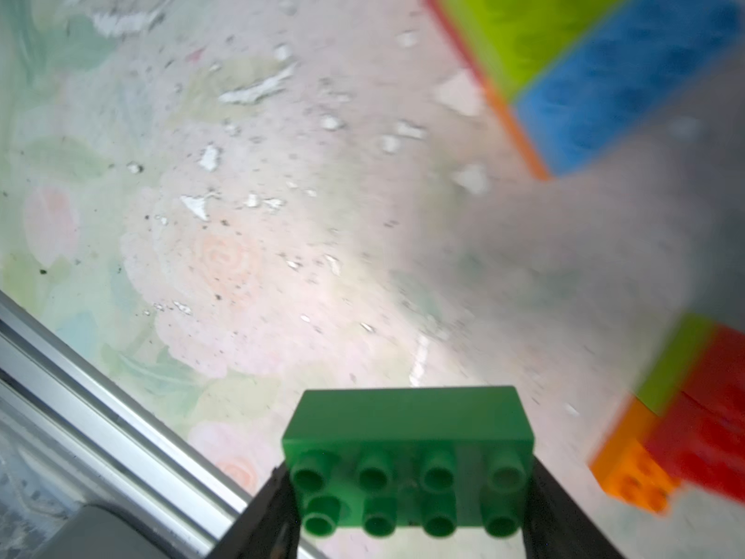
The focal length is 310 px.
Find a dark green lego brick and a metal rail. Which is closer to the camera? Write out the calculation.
Dark green lego brick: at (409, 460), depth ≈ 7.6 cm
Metal rail: at (95, 387), depth ≈ 19.3 cm
Comparison: 7.6 < 19.3
Closer: dark green lego brick
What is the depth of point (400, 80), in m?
0.141
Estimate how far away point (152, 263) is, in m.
0.170
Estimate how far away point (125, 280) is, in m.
0.174
